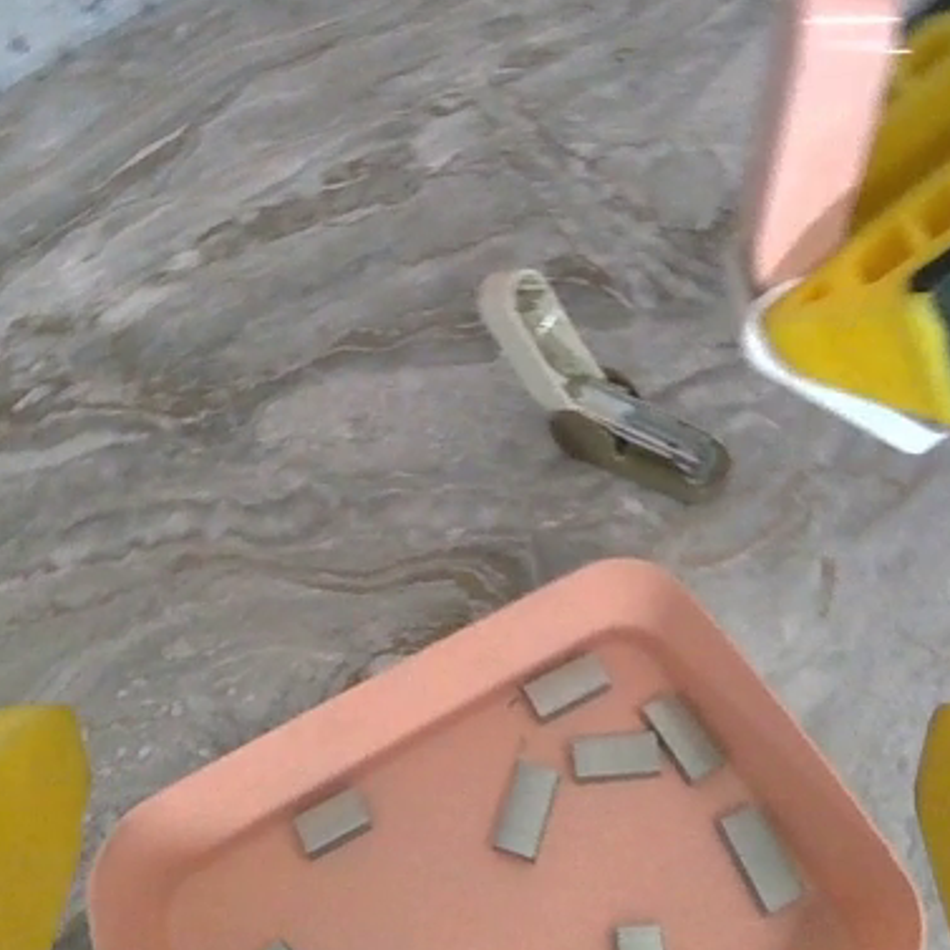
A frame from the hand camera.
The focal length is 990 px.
Operator: Is the pink tray near column 202, row 880 within a radius of 0.096 metres around the gripper fingertips?
Options: Yes | No
Robot: No
